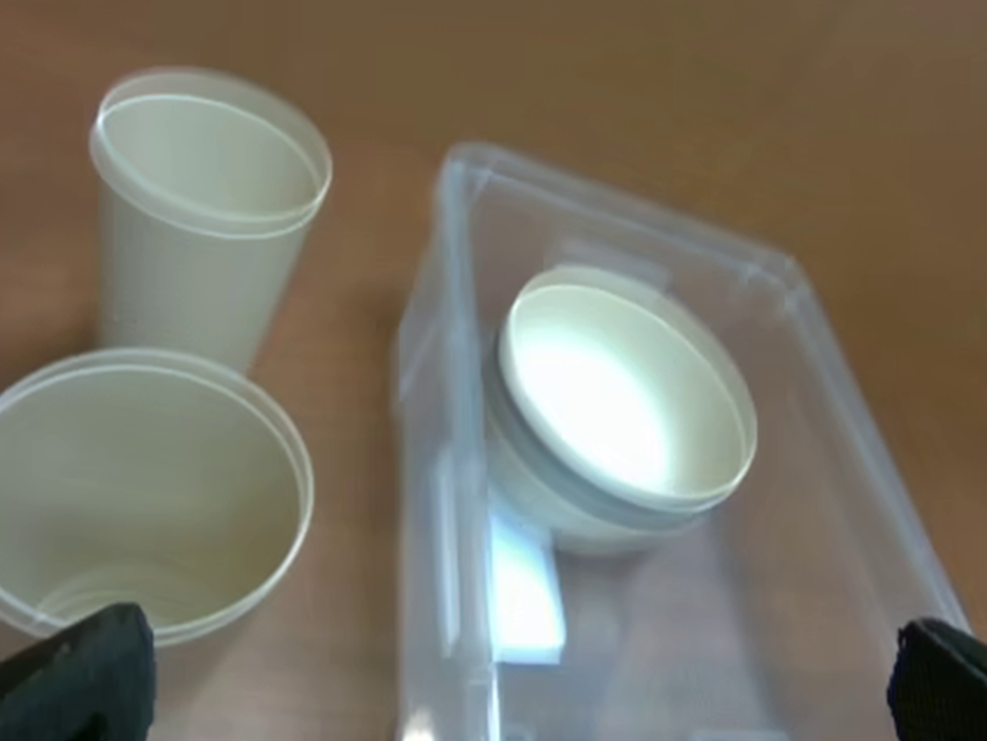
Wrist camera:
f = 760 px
Please find the distance between the container at (672, 667) and the gripper's fingertips.
=> 15.5 in.
